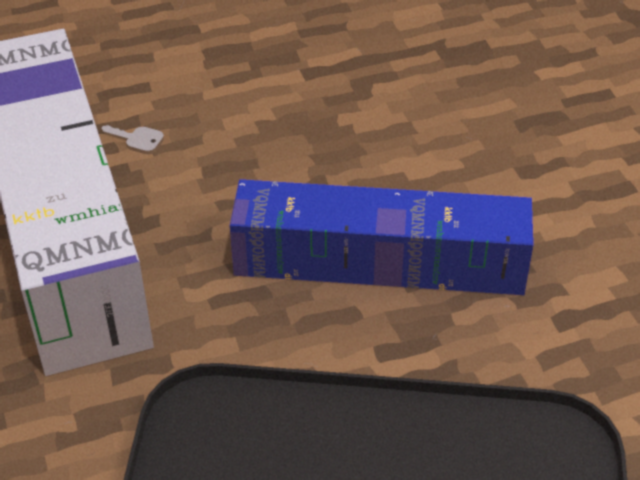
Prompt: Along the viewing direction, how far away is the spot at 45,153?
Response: approximately 70.2 centimetres

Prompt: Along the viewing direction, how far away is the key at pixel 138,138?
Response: approximately 81.9 centimetres

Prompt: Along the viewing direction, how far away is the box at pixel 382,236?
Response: approximately 69.8 centimetres

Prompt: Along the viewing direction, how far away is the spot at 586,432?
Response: approximately 65.2 centimetres

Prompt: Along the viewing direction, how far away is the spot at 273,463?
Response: approximately 63.9 centimetres

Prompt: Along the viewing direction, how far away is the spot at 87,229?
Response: approximately 65.9 centimetres

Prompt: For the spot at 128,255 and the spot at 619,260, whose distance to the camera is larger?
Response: the spot at 619,260

